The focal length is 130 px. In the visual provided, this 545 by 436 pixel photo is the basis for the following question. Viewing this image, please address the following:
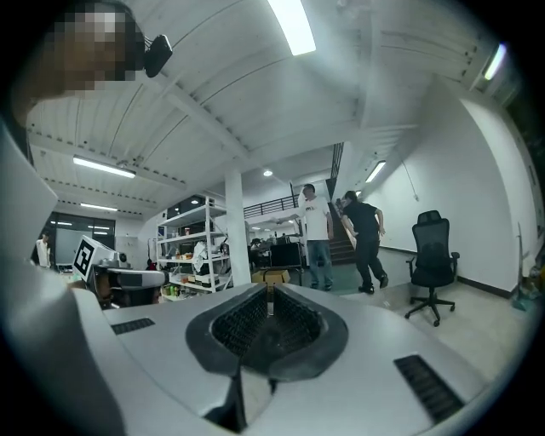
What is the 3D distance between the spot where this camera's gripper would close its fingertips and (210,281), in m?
2.027

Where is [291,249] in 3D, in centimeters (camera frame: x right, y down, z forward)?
(56.7, 78.1, 335.1)

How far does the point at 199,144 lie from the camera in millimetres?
1859

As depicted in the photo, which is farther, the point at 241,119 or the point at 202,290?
the point at 202,290

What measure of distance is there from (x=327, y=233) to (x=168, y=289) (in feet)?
11.689

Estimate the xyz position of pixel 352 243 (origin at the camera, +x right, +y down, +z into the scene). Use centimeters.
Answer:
(263.1, 74.4, 366.1)

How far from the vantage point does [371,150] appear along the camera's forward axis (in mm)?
2330

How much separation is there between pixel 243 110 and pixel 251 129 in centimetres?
38.0

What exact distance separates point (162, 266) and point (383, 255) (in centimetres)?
861.1

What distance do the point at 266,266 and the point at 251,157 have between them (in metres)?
3.419

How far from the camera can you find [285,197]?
27.148ft

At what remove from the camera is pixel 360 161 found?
2.791 meters

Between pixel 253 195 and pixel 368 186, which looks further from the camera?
pixel 253 195

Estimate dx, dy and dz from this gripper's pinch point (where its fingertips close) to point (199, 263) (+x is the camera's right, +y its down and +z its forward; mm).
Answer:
(-1080, 609, 1683)

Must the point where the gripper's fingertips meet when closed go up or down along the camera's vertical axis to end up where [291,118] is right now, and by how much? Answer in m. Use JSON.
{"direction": "up", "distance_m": 1.582}

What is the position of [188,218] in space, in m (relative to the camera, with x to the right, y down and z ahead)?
(-1.642, -0.045, 2.341)

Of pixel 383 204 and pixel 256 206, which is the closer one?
pixel 383 204

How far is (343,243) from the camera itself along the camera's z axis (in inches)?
151.56

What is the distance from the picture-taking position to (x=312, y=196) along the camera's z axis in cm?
210.8

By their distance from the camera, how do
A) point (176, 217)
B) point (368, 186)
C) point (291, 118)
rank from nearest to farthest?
point (291, 118)
point (176, 217)
point (368, 186)

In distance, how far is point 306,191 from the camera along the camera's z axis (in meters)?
2.116

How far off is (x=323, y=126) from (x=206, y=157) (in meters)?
2.214

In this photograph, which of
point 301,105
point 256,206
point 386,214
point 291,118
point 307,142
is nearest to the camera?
point 301,105

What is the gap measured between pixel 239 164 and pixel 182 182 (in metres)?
1.738

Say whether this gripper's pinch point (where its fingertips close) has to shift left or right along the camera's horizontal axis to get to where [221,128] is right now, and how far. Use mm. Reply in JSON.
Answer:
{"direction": "left", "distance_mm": 696}

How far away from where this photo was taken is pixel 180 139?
5.310ft

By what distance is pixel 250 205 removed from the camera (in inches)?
356.04
